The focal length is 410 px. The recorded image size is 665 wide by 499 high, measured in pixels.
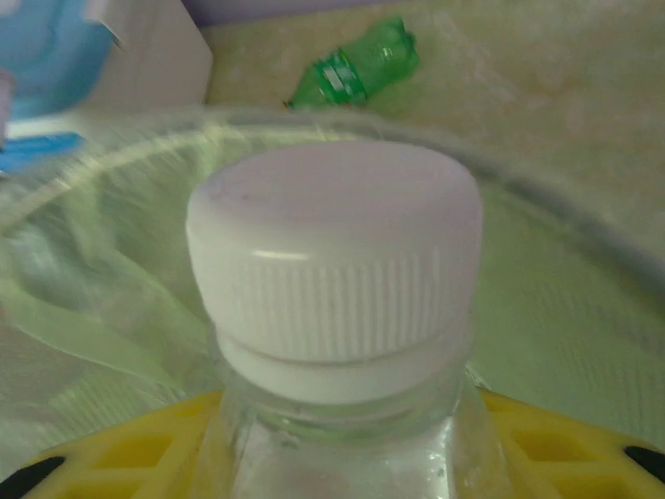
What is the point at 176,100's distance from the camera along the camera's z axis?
0.445 meters

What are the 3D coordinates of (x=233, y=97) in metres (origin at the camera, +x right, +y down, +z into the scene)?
(-0.127, -0.190, 0.500)

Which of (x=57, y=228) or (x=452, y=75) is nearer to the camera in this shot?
(x=57, y=228)

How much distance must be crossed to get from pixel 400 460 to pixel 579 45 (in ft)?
1.510

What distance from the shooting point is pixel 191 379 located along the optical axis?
209mm

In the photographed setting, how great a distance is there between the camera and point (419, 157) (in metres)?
0.075

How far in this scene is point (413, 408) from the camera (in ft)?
0.230

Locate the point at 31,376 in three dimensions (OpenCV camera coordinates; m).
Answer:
(-0.119, 0.050, 0.157)

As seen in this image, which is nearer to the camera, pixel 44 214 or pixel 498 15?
pixel 44 214

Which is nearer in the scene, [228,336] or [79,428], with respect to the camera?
[228,336]

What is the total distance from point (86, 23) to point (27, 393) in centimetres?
30.0

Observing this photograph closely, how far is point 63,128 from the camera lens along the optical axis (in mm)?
372

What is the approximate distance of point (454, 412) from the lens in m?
0.079

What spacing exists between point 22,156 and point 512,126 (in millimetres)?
521

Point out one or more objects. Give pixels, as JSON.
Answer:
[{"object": "clear bottle", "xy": [335, 313]}]

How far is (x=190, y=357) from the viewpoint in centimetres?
20.0

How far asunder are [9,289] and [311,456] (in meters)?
0.118

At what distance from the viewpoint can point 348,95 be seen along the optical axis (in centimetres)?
40.0
